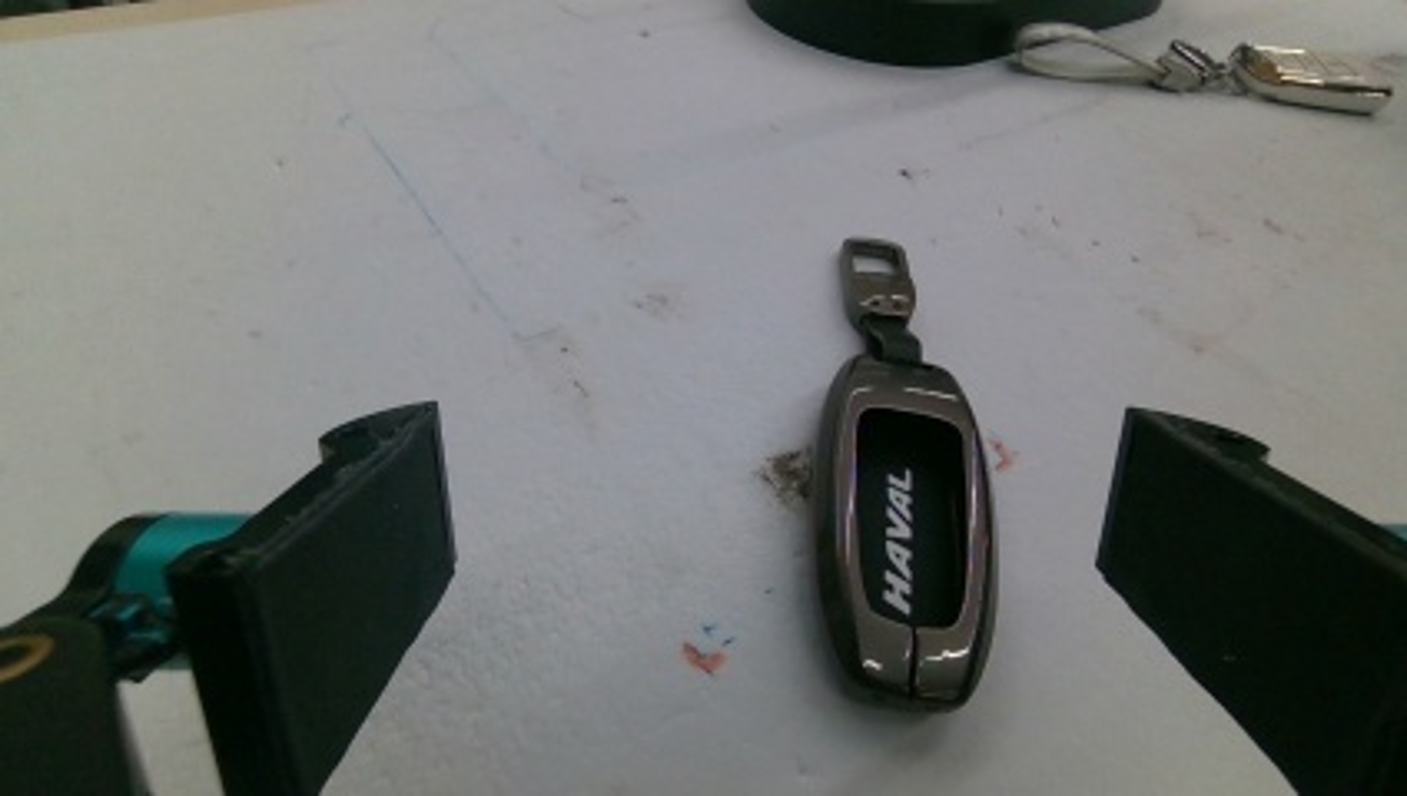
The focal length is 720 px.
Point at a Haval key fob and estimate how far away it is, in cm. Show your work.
Location: (907, 538)
Opposite edges: (814, 474), (983, 474)
Size in pixels = 983 - 814 = 169 px
Actual size ~ 4.0 cm
Distance from the camera = focal length * actual size / size in pixels = 720 * 4.0 / 169 = 17.0 cm
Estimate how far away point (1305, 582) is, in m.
0.067
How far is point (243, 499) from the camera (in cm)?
16.8
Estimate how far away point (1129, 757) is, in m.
0.147
